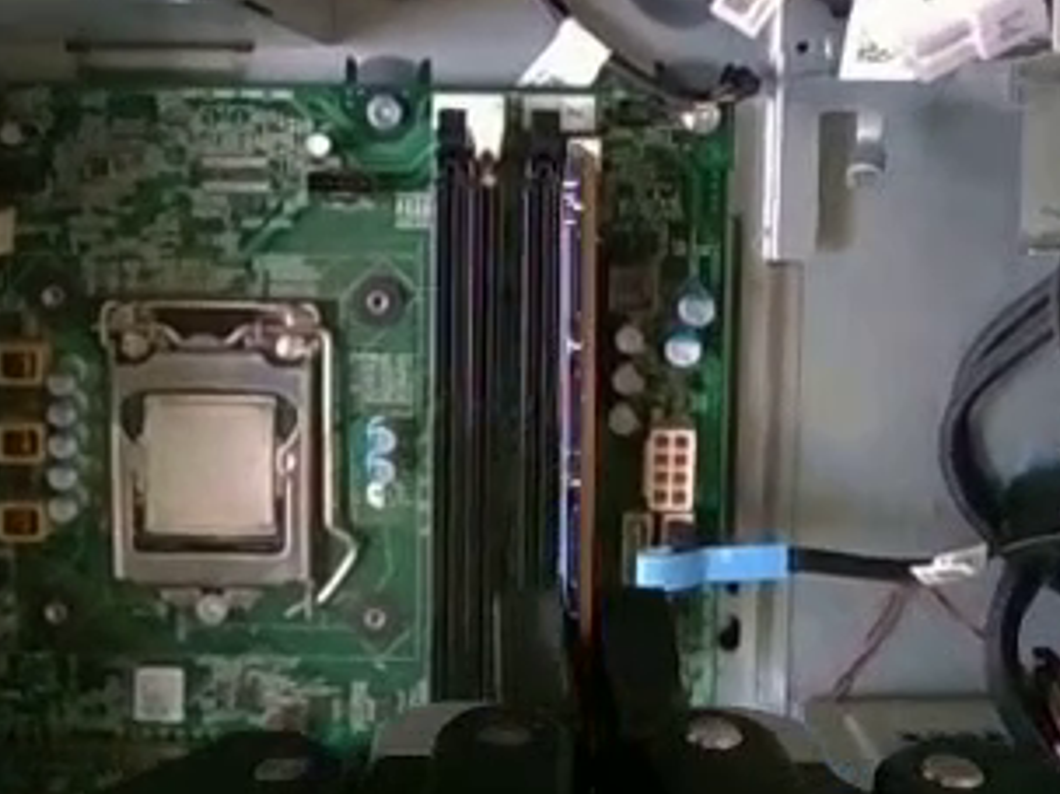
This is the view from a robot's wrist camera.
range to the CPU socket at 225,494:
32 cm
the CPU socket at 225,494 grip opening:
5 cm
